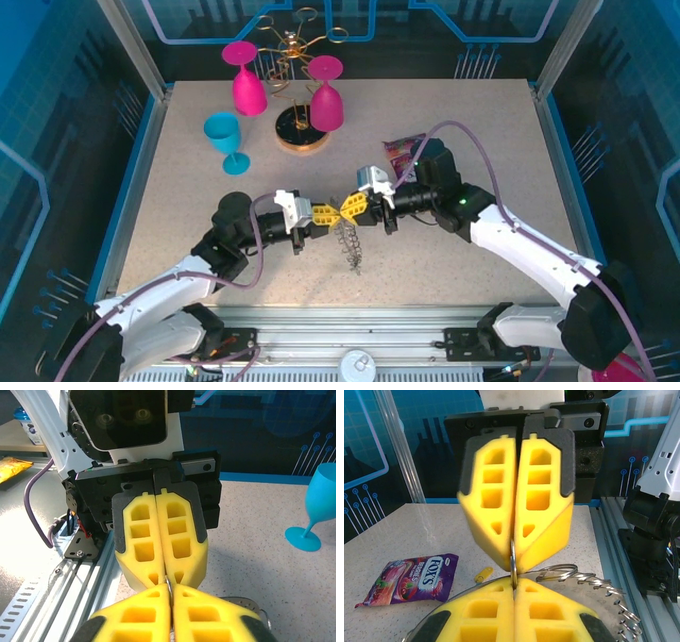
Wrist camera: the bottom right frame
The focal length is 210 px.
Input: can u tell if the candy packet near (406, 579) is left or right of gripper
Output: left
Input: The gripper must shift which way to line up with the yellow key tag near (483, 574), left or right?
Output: left
